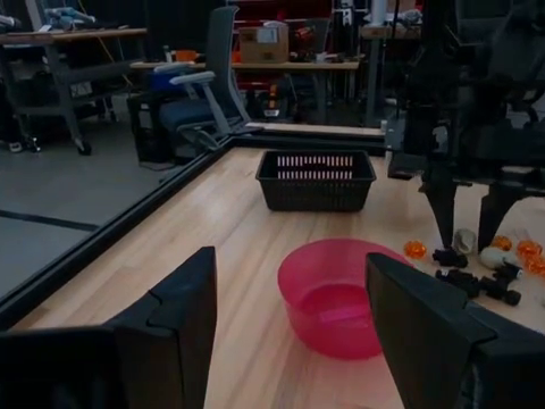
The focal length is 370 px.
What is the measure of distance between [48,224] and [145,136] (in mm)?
1052

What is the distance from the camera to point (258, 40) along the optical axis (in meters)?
2.54

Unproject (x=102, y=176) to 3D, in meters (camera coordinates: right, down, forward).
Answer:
(-1.257, -0.206, 2.746)

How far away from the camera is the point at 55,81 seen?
10.339ft

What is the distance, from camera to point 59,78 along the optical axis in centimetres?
314.2

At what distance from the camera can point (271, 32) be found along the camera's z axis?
2512 millimetres

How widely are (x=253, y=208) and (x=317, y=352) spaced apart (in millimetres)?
265

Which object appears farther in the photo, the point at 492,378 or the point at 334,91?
the point at 334,91

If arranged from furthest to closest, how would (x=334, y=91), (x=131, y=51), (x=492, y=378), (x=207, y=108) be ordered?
(x=131, y=51) → (x=334, y=91) → (x=207, y=108) → (x=492, y=378)

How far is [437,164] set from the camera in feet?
1.29

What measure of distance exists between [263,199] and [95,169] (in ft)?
8.97

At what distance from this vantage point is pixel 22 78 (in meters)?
3.31

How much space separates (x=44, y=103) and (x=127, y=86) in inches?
29.47

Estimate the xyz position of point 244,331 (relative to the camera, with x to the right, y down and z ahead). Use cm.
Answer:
(-2.4, 11.0, 31.8)

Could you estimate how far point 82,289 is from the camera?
1.240 feet

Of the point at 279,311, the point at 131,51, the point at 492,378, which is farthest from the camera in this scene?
the point at 131,51

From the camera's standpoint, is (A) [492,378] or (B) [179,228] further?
(B) [179,228]

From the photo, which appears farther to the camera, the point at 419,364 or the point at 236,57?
the point at 236,57

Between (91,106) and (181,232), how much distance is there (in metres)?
3.81

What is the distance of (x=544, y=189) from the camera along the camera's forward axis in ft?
1.22

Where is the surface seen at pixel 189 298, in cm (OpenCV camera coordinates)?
(-1.7, 1.9, 7.3)

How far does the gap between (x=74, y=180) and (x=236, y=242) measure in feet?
8.82

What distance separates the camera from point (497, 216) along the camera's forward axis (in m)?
0.39
